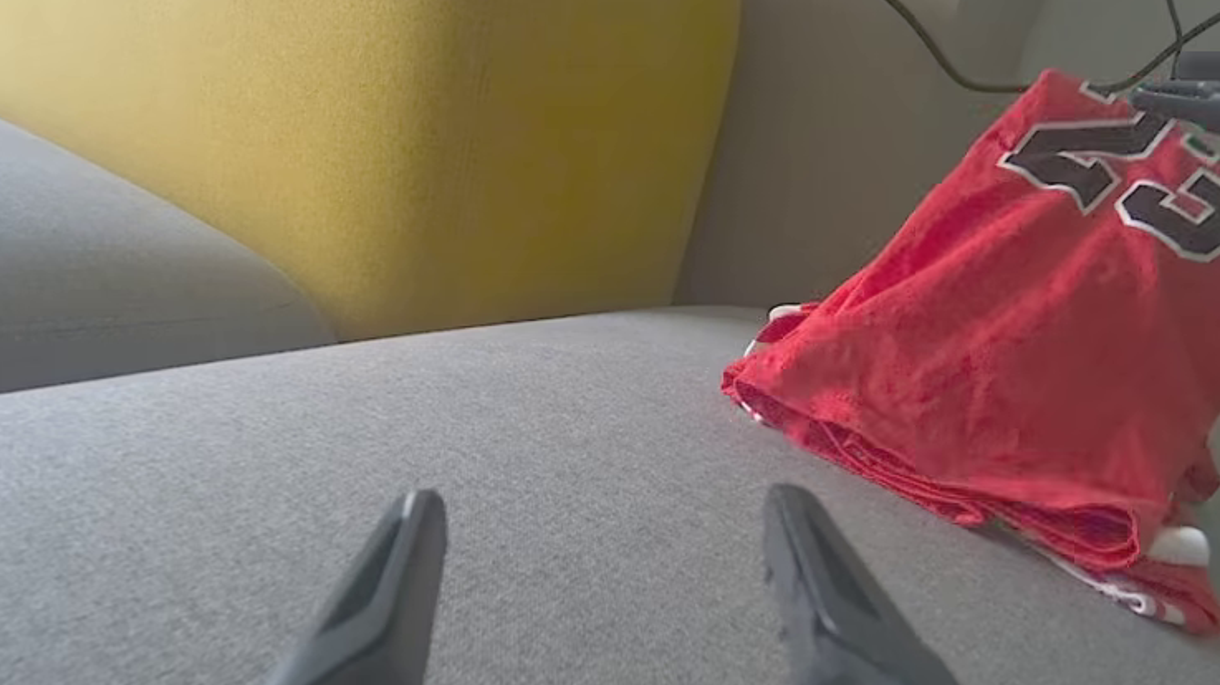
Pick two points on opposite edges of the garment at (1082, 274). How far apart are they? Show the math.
Actual span ≈ 16.3 cm
Edge pixels: (959, 525), (1160, 118)
Span in pixels = √((1160 - 959)² + (525 - 118)²) = 454 px
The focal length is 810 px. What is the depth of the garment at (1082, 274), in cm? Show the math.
Distance = focal length × actual span / span in pixels = 810 × 16.3 / 454 = 29.1 cm
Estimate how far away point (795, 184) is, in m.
0.66
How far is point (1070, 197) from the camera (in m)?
0.28
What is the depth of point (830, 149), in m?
0.64
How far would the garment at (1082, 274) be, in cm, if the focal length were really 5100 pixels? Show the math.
Distance = focal length × actual span / span in pixels = 5100 × 16.3 / 454 = 183.1 cm
